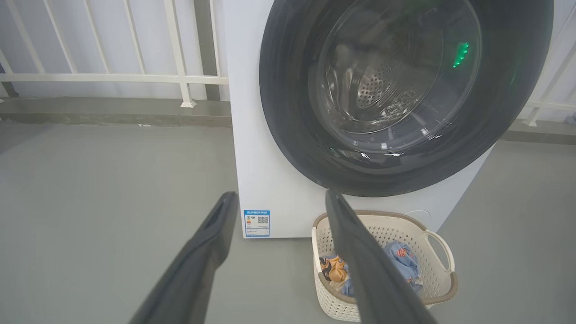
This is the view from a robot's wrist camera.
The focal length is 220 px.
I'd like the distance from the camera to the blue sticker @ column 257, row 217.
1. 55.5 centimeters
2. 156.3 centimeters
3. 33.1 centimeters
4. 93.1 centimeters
1

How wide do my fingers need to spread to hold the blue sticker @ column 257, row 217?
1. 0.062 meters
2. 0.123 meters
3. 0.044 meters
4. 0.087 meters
1

